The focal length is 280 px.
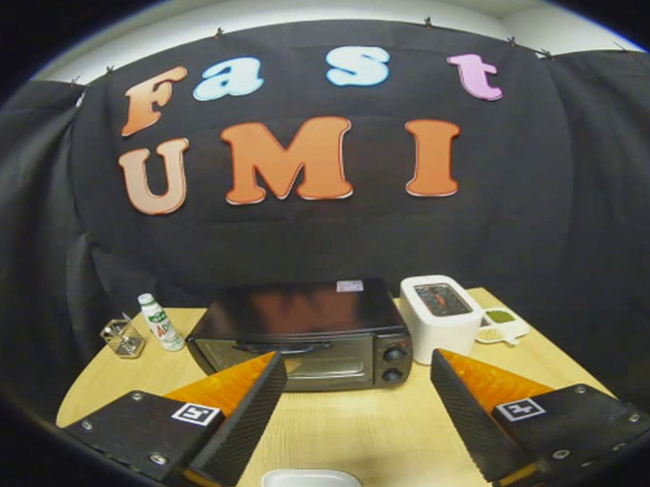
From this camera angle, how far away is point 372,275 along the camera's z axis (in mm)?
867

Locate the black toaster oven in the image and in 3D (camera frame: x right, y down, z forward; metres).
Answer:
(306, 336), at (-0.031, 0.161, 0.414)

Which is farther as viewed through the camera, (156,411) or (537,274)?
(537,274)

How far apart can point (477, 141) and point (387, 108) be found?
0.971 feet

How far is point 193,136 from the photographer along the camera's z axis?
750 mm

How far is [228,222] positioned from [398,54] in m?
0.785

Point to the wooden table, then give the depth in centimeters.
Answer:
[350,438], 34.6 centimeters

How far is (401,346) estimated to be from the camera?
40.8cm

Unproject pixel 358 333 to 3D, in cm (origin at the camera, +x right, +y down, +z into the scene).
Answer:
(4.8, 15.7, 41.2)

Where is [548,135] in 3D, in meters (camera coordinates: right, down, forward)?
(0.762, -0.460, 0.694)

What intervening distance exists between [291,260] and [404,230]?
35.6cm

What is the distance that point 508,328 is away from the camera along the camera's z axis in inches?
22.39

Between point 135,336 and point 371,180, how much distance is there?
84.5 cm

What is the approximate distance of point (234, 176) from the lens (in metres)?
0.783

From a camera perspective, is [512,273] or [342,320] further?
[512,273]

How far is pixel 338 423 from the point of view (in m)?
0.383

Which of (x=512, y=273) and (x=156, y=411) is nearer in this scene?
(x=156, y=411)

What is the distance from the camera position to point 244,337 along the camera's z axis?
0.411 meters

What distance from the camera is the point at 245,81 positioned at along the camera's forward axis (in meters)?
0.689
